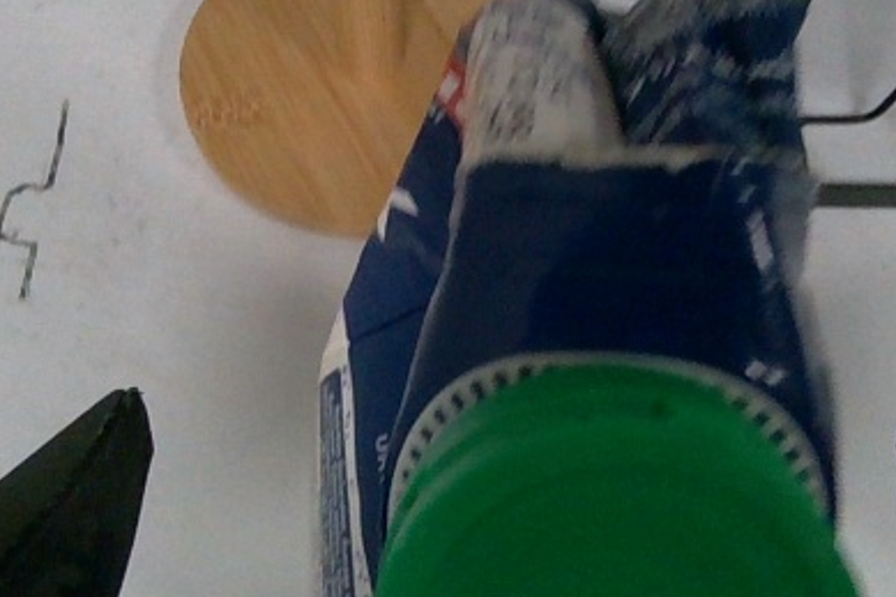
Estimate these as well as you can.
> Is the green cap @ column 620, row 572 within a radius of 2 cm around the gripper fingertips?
No
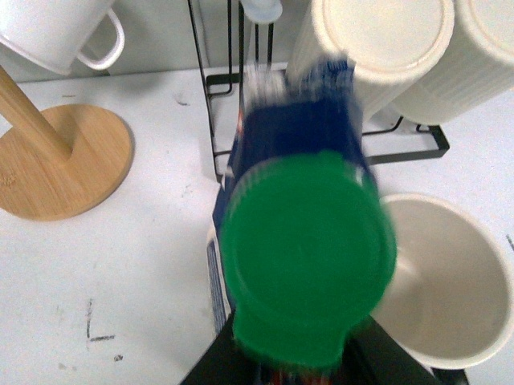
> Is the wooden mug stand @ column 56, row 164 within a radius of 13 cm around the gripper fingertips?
No
